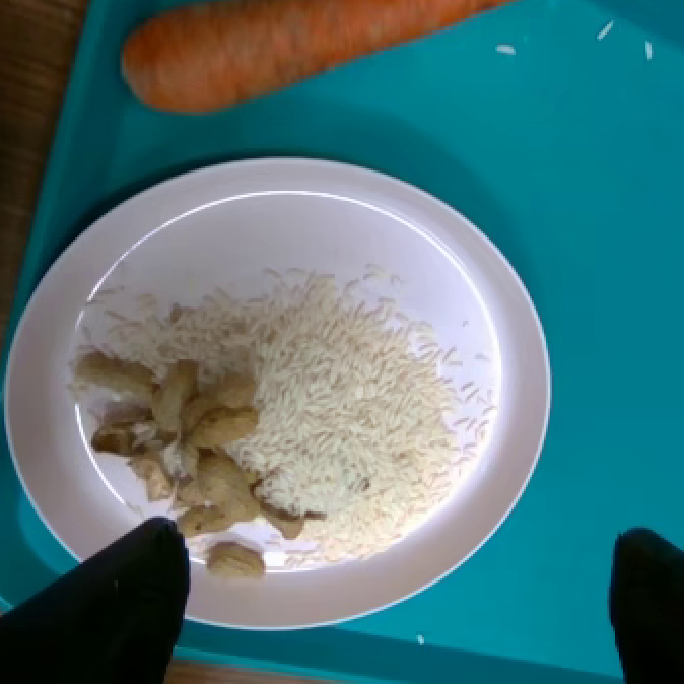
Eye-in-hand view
> is the plate at (248, 226) within 300 millimetres of the gripper fingertips, measured straight-line?
Yes.
> To come in line with the gripper, should the orange carrot be moved right or left in this photo?
Right.
> Against the orange carrot, is the plate at (248, 226) down or up in the picture?
Down.
